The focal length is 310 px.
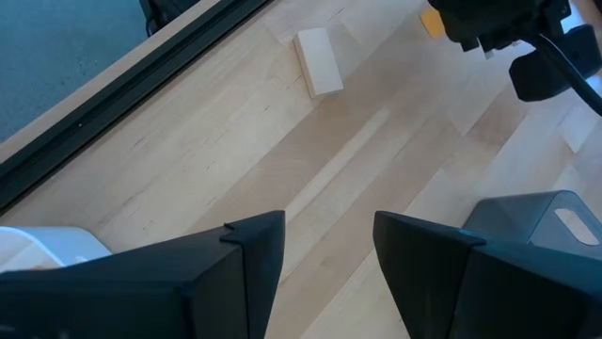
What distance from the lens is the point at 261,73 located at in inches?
11.09

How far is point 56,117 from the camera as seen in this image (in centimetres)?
21.9

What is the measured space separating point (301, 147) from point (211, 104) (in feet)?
0.29

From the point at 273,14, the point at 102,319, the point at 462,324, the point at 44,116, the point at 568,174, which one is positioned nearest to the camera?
the point at 102,319

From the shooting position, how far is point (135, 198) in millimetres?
242

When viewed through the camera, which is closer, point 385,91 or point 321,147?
point 321,147

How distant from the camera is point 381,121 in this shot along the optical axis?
319mm

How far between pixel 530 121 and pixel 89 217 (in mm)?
492

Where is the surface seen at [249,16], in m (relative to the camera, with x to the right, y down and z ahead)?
(-0.050, -0.145, 0.280)

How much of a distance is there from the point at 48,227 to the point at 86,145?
6.4cm

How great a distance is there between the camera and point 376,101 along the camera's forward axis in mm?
319

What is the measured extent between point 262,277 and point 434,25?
1.217ft

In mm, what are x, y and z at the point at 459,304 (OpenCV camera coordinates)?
(32, 27, 63)

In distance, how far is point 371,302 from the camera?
0.30m

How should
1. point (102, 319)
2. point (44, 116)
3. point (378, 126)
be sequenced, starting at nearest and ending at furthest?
point (102, 319) → point (44, 116) → point (378, 126)

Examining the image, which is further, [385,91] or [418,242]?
[385,91]

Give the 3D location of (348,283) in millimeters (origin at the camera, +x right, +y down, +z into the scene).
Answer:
(44, 107, 295)

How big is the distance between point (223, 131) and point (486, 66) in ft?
1.07

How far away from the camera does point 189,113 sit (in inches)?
10.21

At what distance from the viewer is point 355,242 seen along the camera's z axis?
0.984ft

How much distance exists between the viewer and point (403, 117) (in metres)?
0.33

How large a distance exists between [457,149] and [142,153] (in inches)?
12.78

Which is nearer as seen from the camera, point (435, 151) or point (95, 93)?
point (95, 93)
